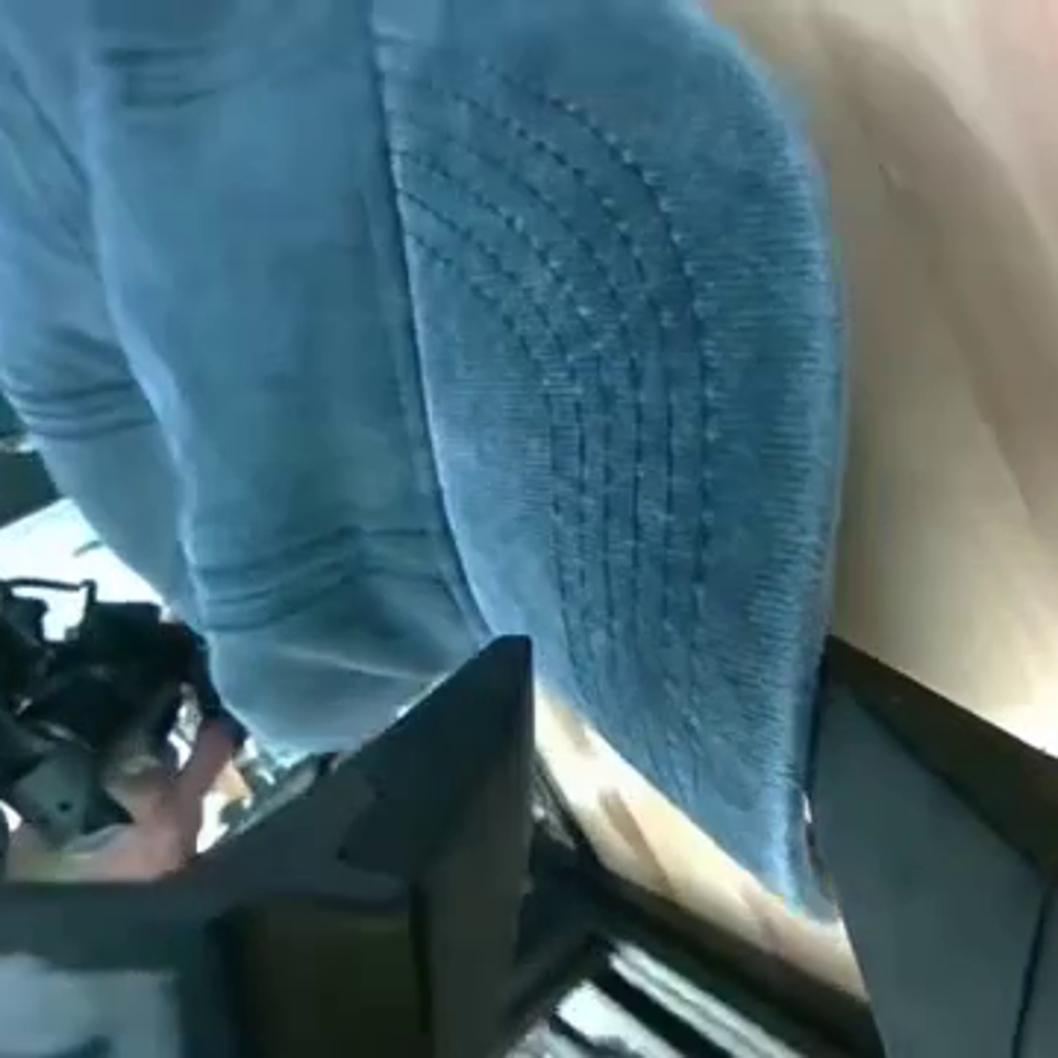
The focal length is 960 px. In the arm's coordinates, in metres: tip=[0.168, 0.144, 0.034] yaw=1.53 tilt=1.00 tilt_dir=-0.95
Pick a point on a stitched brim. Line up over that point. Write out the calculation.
Stitched brim: pixel (642, 442)
Spot straight below the gripper: (713, 667)
Gap right in the picture ≈ -0.022 m
Gap up in the picture ≈ 0.015 m
Picture right, in the arm's axes = (cos(yaw), sin(yaw)) = (cos(1.53), sin(1.53)) = (0.041, 0.999)
Picture up, in the arm's axes = (-sin(yaw), cos(yaw)) = (-0.999, 0.041)
Move = gap right × picture right + gap up × picture up = -0.022 × (0.041, 0.999) + 0.015 × (-0.999, 0.041) = (-0.016, -0.021) m
New position = tip + move = (0.168, 0.144) + (-0.016, -0.021) = (0.152, 0.123) m
Distance to move = √((-0.016)² + (-0.021)²) = 0.026 m
Already lined up (within 0.02 m)? 0.026 ≥ 0.02, so no
